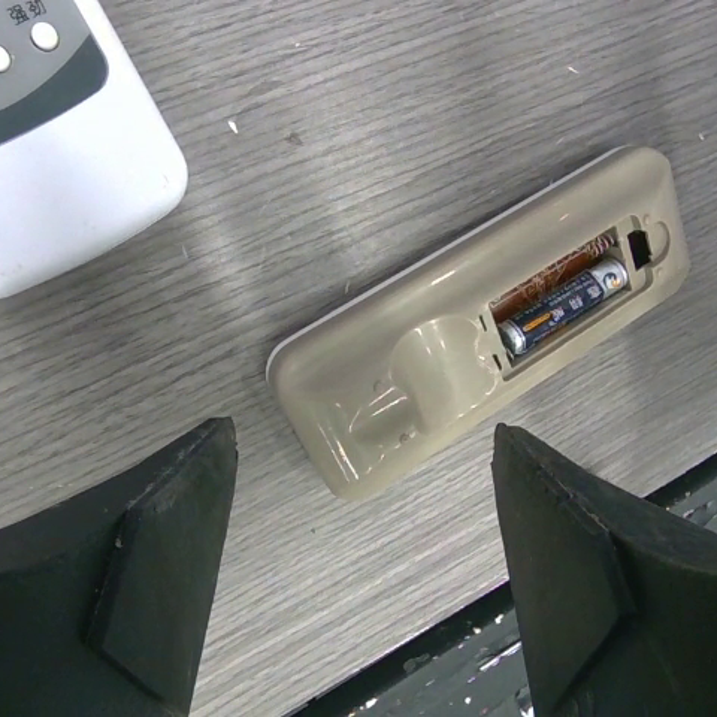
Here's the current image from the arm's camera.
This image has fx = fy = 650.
When the battery at (604, 277) is dragged toward the photo's centre, which side of it trails, left or right?
A: right B: left
A
Would a sideways shift to the camera's right take the gripper away from or toward the battery at (604, 277)?
A: toward B: away from
A
